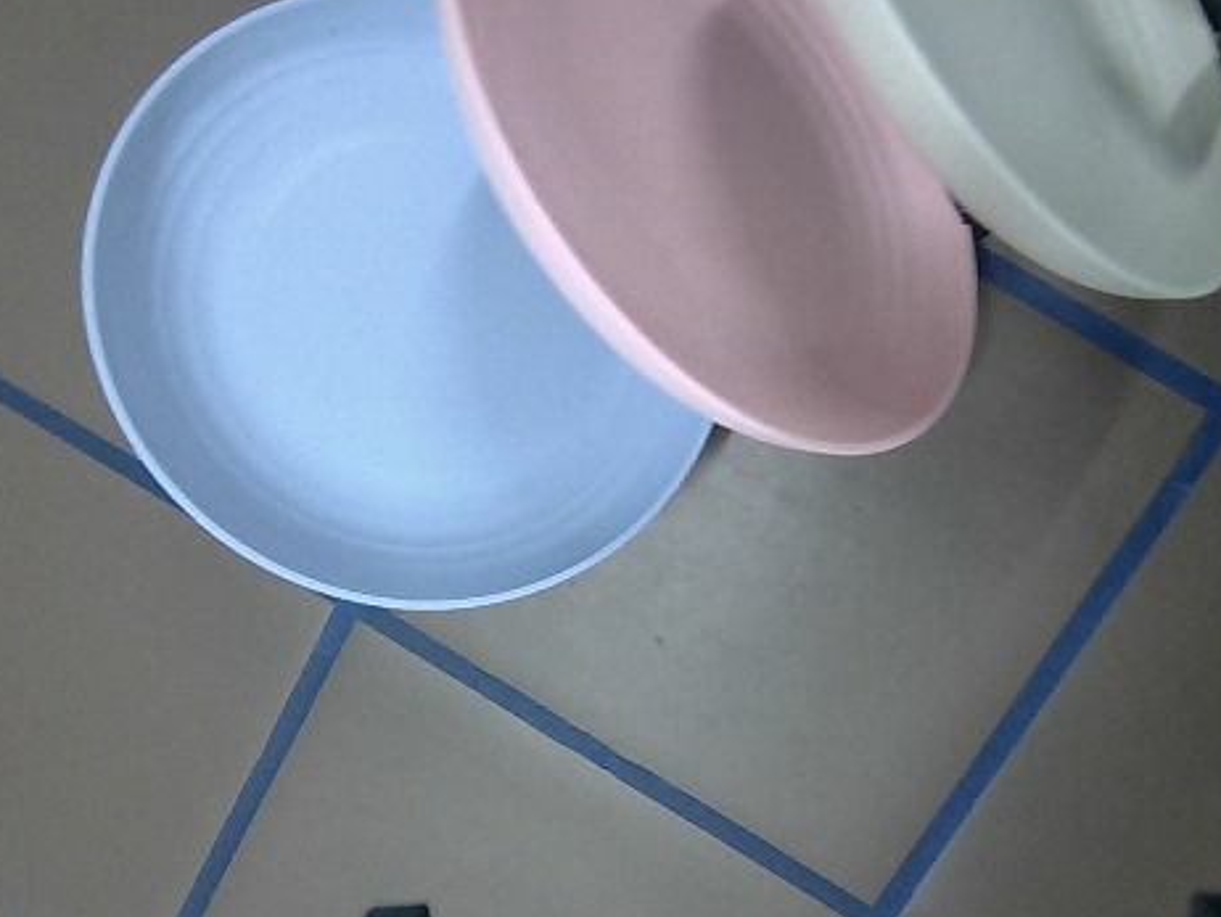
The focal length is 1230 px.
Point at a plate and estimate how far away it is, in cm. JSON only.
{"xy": [344, 368], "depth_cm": 43.1}
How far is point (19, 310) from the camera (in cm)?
49.0
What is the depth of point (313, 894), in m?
0.520
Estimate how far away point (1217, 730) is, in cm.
45.1
